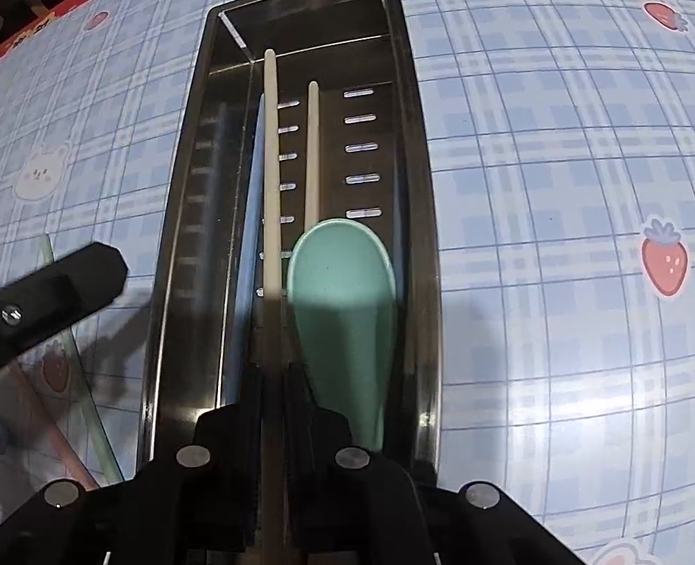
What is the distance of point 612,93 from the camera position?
160mm

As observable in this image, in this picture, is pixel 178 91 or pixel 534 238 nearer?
pixel 534 238

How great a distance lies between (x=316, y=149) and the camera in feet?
0.60

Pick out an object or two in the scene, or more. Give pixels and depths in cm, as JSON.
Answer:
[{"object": "cream chopstick", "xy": [312, 151], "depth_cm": 18.2}, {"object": "long steel utensil tray", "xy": [414, 138], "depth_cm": 13.1}, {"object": "pale blue utensil", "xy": [250, 221], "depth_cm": 17.9}, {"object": "teal spoon", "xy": [342, 304], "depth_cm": 14.1}]

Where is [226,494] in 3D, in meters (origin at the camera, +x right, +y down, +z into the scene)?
(-0.021, 0.039, 0.069)

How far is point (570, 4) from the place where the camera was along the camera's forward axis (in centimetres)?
17.7

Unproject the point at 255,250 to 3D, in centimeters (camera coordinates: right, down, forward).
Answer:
(-3.9, -1.3, 17.6)

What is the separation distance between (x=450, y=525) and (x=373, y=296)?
0.08 m

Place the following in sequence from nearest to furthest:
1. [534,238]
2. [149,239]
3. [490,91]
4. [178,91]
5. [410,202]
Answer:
[410,202]
[534,238]
[490,91]
[149,239]
[178,91]

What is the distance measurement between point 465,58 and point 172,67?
0.18 metres

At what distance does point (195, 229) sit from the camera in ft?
0.51

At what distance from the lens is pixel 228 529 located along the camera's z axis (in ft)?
0.20

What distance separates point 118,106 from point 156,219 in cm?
10.6

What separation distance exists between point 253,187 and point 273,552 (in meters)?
0.14

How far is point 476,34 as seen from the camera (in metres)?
0.18

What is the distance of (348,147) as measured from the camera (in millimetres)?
183

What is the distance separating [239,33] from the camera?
18.9 centimetres

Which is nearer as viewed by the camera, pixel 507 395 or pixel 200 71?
pixel 507 395
